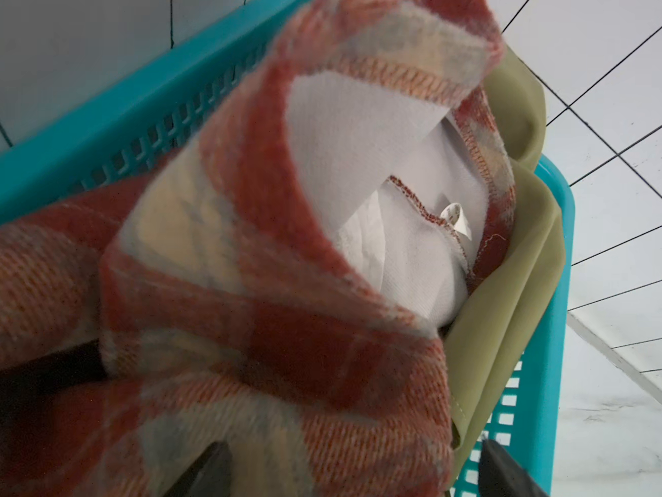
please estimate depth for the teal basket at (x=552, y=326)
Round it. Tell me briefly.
Somewhere near 8 in.

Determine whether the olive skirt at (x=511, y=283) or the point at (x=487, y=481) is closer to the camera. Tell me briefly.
The closer one is the point at (x=487, y=481).

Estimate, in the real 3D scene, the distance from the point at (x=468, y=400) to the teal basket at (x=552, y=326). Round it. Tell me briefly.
About 4 in apart.

